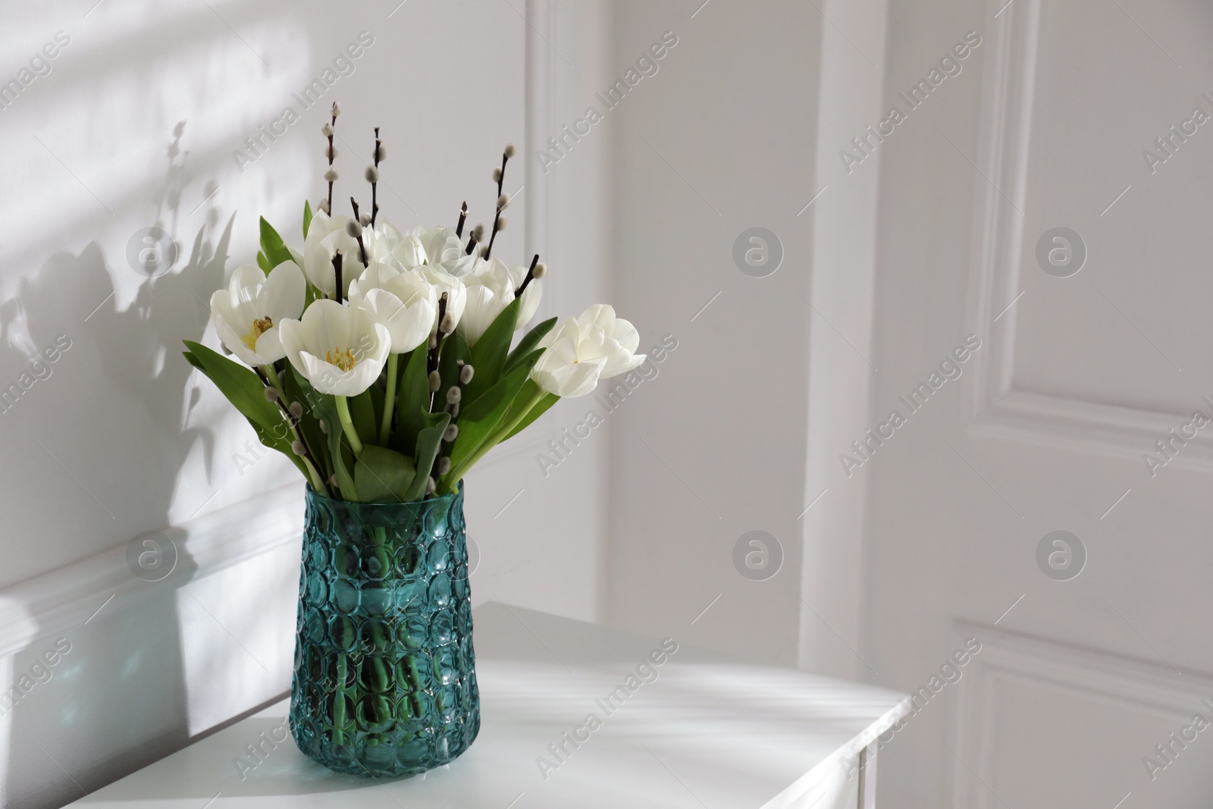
What is the Euclidean distance between the bouquet of flowers at <396, 345> and the white tulip at <336, 347> in m?
0.04 meters

Need depth of the textured glass vase at <385, 637> from the camera. I need it in m.
1.20 meters

Can you tell how far the white tulip at <336, 347> is from the camera in m?
1.15 meters

Which is further off, the bouquet of flowers or point <509, 652>?
point <509, 652>

For point <248, 550> and point <19, 24>, how much farther from the camera is the first in m?
0.21 meters

Please report the distance between the lens and the green leaf at <248, 399>. I need it in m.
1.21 meters

